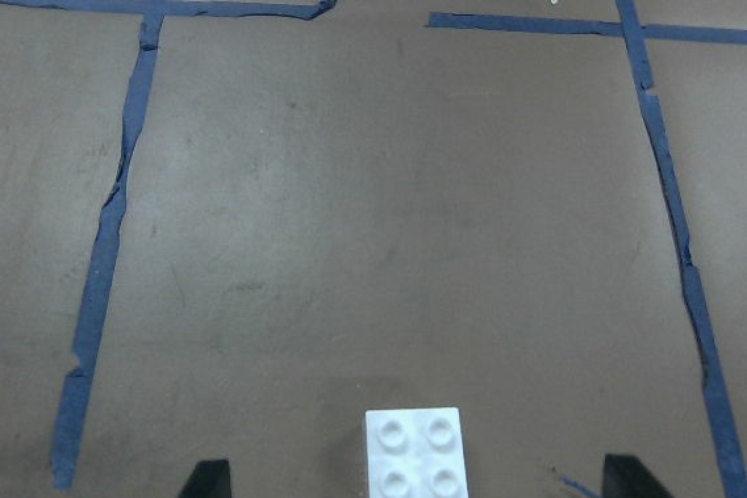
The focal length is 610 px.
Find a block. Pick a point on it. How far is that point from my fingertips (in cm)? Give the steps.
Where the fingertips would meet: at (413, 472), depth: about 16.0 cm
Block: at (413, 446), depth: about 20.1 cm
Ahead = object depth - fingertip depth = 20.1 - 16.0 = 4.1 cm
Right of the fingertips: about 0.3 cm
Down from the fingertips: about 0.6 cm
Distance = sqrt(ahead^2 + right^2 + down^2) = sqrt(4.1^2 + 0.3^2 + 0.6^2) = 4.2 cm
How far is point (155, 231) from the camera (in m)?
0.252
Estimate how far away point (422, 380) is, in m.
0.233
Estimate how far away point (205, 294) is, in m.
0.242
